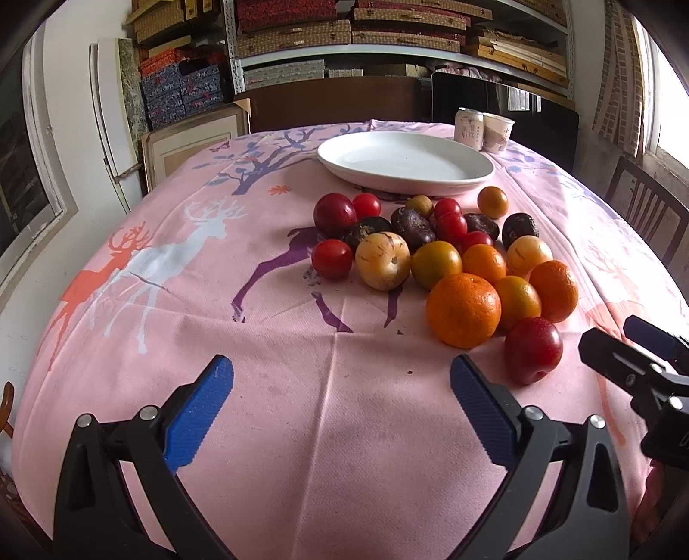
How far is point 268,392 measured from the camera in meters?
0.14

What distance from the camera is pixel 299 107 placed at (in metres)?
1.03

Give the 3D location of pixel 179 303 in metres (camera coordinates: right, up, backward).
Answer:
(-0.133, -0.016, -0.190)

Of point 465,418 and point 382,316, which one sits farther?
point 382,316

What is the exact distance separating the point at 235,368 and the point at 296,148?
0.45 meters

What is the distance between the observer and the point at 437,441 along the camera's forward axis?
110mm

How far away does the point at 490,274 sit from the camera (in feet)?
0.54

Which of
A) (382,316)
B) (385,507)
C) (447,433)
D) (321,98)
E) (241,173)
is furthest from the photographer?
(321,98)

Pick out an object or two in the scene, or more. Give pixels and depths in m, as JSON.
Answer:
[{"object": "large orange", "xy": [463, 310], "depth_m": 0.131}]

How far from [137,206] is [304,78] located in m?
1.08

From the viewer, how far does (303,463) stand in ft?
0.35

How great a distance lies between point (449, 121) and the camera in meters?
0.99

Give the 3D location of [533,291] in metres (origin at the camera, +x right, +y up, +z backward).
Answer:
(0.127, -0.005, -0.141)

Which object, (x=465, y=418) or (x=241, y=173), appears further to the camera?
(x=241, y=173)

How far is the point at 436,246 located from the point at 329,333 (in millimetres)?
93

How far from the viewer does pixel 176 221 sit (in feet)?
0.95

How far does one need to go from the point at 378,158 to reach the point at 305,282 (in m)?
0.28

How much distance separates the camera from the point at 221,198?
0.33m
